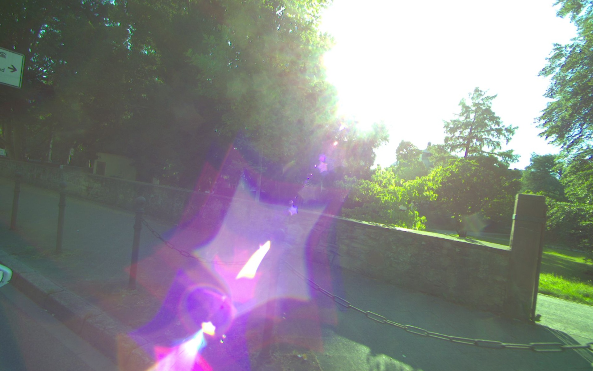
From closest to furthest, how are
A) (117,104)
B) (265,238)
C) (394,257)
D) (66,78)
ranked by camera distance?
(394,257) < (265,238) < (66,78) < (117,104)

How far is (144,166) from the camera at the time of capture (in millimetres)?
13173

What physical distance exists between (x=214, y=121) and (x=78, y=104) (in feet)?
17.4

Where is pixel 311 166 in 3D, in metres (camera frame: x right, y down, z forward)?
(0.83, -1.60, 18.58)

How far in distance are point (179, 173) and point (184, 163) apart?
801 mm

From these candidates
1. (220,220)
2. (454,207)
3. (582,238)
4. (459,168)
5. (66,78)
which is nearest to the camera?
(220,220)

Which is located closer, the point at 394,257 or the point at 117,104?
the point at 394,257

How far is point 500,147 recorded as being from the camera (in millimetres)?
52096

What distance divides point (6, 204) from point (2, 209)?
1186mm

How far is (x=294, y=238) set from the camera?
6043 mm

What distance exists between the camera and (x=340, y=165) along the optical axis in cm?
2186

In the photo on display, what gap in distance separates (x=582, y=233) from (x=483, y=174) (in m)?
15.7

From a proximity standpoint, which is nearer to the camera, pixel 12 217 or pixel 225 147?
pixel 12 217

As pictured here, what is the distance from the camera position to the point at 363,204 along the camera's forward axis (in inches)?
320

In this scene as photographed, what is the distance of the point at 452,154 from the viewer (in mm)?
57809

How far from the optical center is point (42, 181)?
12.9 metres

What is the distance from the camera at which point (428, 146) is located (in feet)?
189

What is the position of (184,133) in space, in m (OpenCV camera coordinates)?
(-4.72, -2.43, 12.64)

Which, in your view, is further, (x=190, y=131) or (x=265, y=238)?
(x=190, y=131)

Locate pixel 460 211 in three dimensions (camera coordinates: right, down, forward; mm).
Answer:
(16611, 1781, 31038)

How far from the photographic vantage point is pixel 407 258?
4752 millimetres

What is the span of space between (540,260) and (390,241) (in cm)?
194

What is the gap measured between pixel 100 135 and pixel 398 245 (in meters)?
14.0
